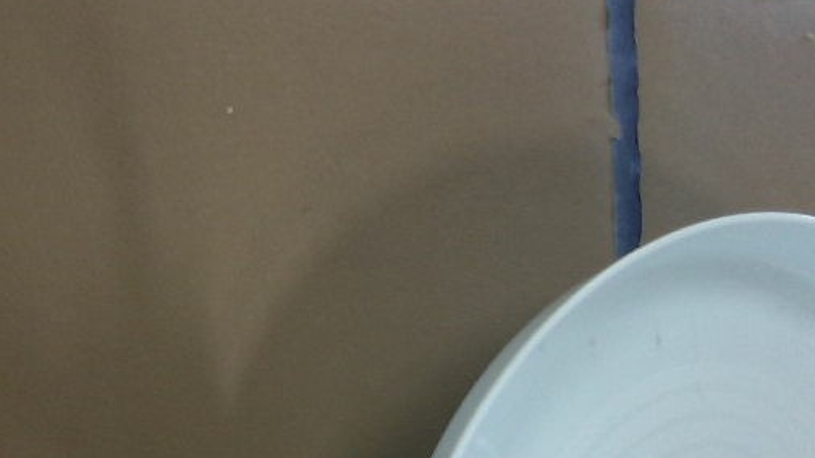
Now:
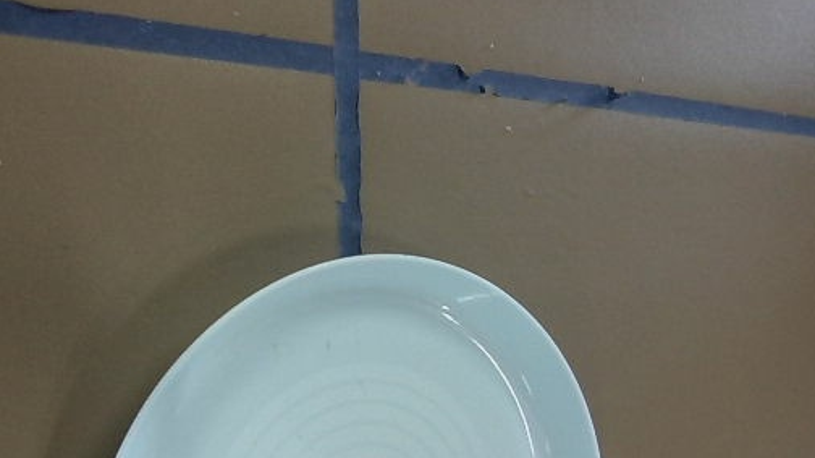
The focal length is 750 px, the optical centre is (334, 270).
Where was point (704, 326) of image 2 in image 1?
out of view
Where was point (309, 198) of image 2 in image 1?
[579, 135]
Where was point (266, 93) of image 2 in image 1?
[526, 5]
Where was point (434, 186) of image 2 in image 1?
[724, 114]
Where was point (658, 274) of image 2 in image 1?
out of view
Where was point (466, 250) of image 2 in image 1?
[762, 192]
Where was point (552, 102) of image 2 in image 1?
out of view
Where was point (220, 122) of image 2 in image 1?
[475, 45]
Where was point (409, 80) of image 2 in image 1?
out of view
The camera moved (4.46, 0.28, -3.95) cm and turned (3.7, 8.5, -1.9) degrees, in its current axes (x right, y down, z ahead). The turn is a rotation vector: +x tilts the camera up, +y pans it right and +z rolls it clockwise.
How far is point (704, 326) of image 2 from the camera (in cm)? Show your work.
Same point in image 1: out of view, so can't triangulate
Depth ≈ 34.3 cm
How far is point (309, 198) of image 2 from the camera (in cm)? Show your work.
Same point in image 1: (579, 135)
Lens distortion: small
With the camera's turn undone = (579, 135) rotated by (-3.7, -8.5, 1.9) degrees = (462, 195)
Disparity in x = 462 - 309 = 153 px
Pixels from centre = 462 - 334 = 128 px
Depth = (focal length × move right - pixels from centre × move ahead) / disparity = (750 × 4.46 - 128 × (-3.95)) / 153 = (3345 - (-505.6)) / 153 = 3850.6 / 153 = 25.2 cm
